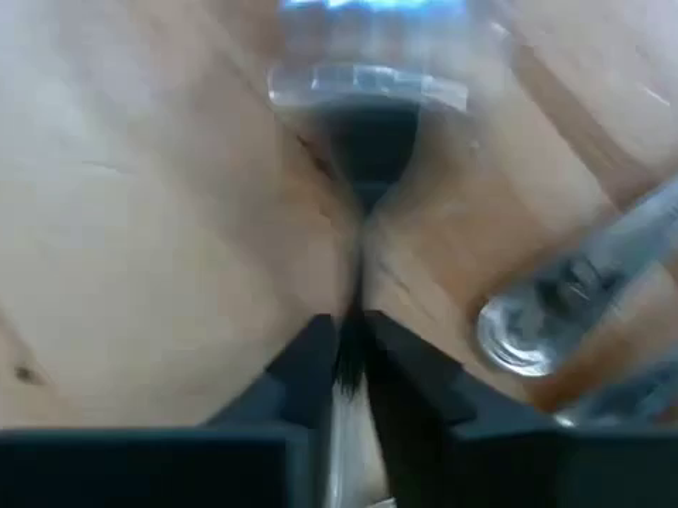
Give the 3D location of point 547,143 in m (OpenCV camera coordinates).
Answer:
(0.047, -0.025, 0.106)

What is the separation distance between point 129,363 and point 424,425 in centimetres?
7.4

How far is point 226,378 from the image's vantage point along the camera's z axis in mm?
108

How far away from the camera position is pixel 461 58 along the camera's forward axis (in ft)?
0.336

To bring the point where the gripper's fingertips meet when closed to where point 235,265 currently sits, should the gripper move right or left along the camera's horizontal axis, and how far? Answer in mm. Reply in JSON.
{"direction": "left", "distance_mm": 27}

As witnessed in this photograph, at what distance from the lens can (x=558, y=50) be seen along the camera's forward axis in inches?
4.08

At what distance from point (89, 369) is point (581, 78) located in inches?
5.18

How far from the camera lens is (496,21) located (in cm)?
10.2

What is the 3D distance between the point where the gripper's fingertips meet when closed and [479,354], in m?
0.031

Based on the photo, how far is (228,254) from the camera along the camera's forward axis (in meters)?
0.105

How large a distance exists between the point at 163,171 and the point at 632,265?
0.110 meters

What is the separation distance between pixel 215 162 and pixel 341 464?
79mm

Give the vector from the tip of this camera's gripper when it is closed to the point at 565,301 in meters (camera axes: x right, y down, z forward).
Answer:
(0.050, -0.008, 0.000)

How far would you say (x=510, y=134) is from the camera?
0.345ft

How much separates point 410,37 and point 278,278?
0.061 meters

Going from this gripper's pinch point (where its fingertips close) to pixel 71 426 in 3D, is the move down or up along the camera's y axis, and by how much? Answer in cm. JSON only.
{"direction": "down", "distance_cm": 2.4}

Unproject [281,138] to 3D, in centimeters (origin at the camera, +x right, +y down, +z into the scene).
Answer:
(-1.3, -2.6, 10.2)

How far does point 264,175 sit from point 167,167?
0.073 feet

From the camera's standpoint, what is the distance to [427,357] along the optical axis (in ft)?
0.259

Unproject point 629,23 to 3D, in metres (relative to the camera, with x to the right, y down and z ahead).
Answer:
(0.063, -0.051, 0.104)

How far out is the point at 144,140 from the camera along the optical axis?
0.329 feet

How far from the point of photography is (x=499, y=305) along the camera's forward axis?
0.109 m
